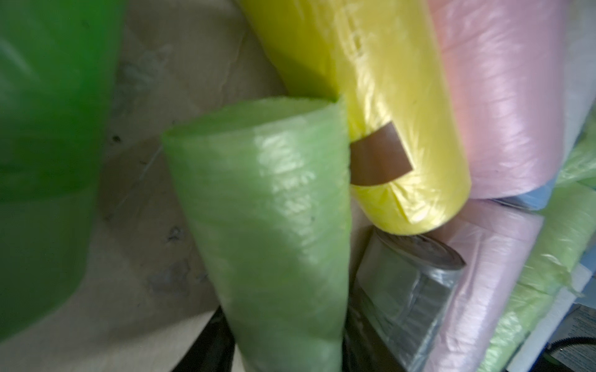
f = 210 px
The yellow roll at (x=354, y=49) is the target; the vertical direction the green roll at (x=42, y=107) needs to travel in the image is up.
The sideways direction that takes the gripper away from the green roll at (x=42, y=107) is right.
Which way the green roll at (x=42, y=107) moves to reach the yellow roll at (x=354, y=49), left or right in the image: right.
